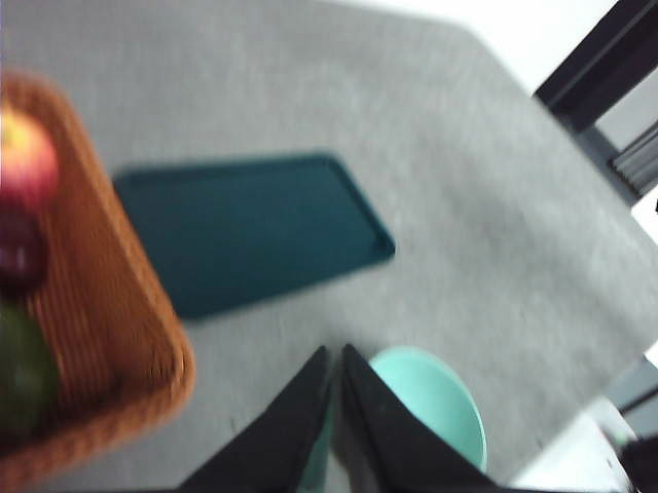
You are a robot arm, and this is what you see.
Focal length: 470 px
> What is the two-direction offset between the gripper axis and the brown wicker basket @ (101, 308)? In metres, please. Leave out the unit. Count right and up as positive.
[-0.166, -0.085]
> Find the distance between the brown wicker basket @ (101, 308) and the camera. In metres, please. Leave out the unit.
0.330
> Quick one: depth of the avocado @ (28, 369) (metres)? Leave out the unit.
0.260
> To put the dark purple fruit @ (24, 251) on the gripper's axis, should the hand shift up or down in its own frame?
down
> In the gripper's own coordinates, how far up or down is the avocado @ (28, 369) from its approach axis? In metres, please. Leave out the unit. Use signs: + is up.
-0.084
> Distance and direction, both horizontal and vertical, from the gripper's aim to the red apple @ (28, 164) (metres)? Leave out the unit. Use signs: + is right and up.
[-0.207, 0.013]
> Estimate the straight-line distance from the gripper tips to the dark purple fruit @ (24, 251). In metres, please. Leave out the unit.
0.260
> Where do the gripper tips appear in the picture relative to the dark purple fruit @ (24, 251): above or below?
Below.
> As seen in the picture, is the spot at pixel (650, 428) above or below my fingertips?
Below.
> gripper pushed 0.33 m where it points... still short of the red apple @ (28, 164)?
No.
